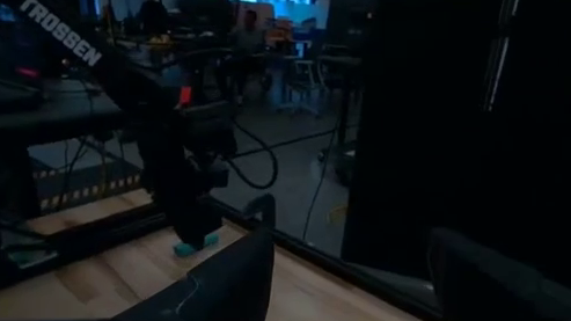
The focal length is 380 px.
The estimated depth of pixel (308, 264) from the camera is 24.4 in.
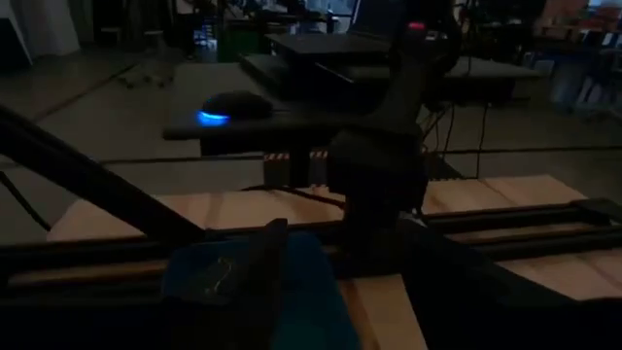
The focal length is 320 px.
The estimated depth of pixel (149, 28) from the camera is 150.3 in.
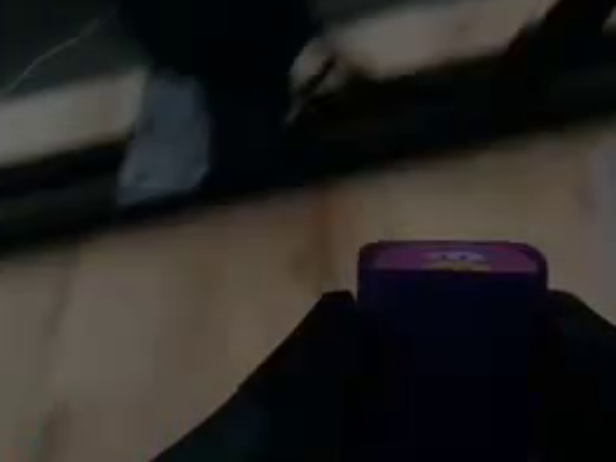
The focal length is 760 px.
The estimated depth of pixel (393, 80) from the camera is 17.9 in.
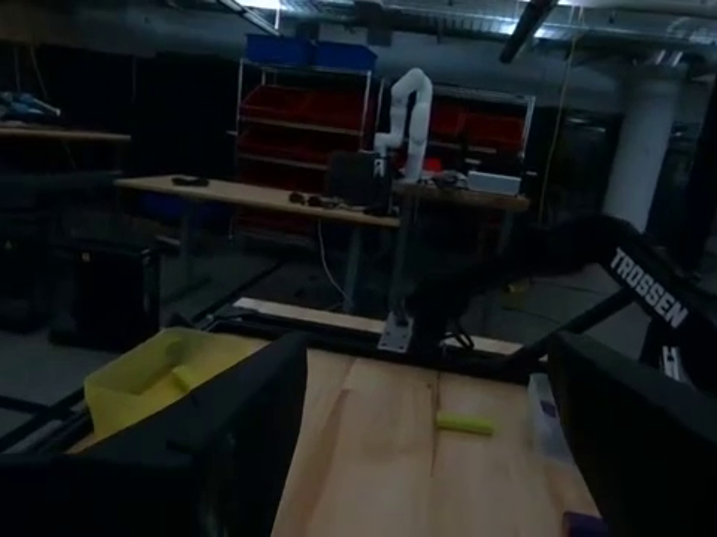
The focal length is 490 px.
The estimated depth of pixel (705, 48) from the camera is 155.0 in.
